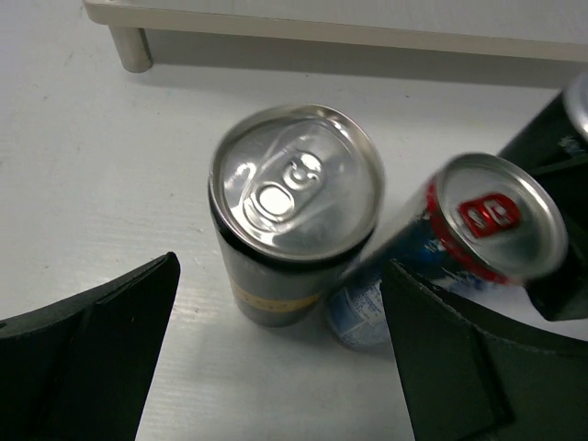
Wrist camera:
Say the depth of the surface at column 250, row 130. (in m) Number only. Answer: 0.112
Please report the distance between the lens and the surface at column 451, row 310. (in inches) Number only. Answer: 3.5
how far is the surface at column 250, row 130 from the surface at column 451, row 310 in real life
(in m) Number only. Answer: 0.077
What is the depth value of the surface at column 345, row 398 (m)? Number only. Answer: 0.221
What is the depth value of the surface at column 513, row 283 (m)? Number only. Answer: 0.120
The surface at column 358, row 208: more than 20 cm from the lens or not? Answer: no
